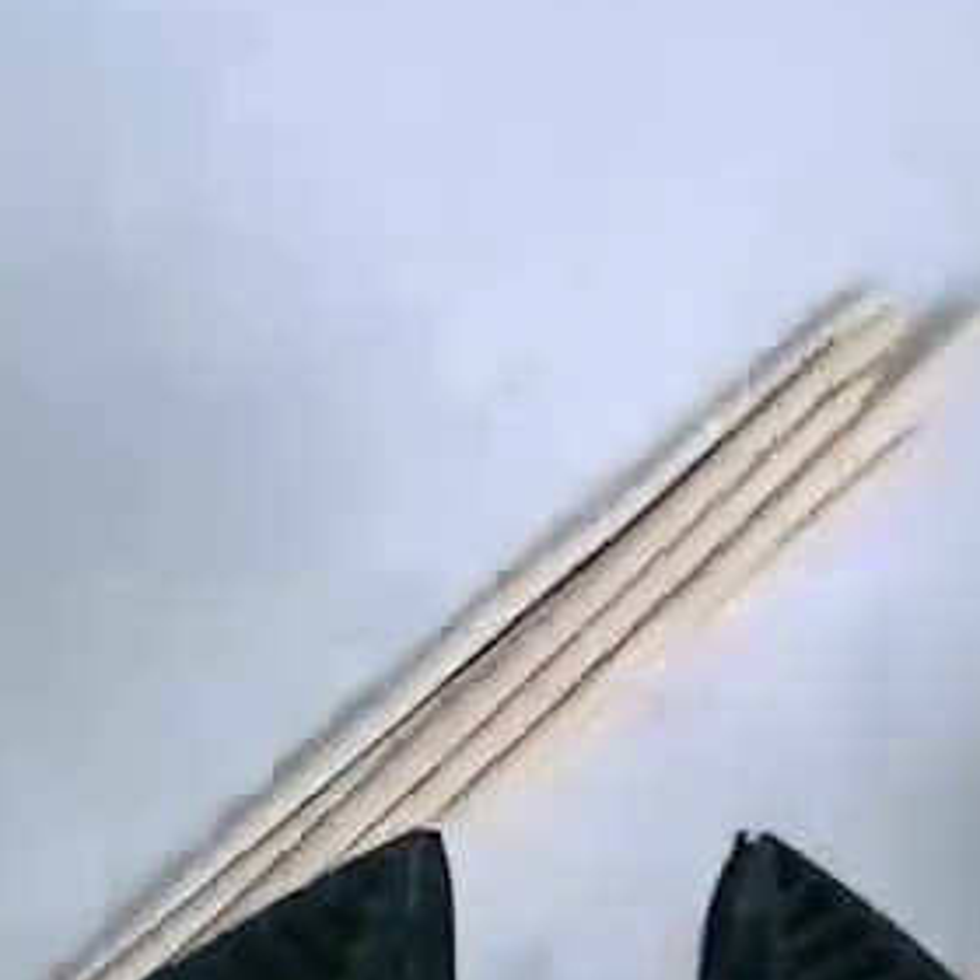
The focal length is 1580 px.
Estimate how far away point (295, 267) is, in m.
0.283
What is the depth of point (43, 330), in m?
0.278
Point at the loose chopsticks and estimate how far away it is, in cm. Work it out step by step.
Pixel: (533, 631)
Edge pixels: (464, 611), (555, 722)
Size in pixels = √((555 - 464)² + (722 - 611)²) = 144 px
Physical size ≈ 2.4 cm
Depth = focal length × physical size / size in pixels = 1580 × 2.4 / 144 = 26.3 cm
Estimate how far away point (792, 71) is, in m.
0.296
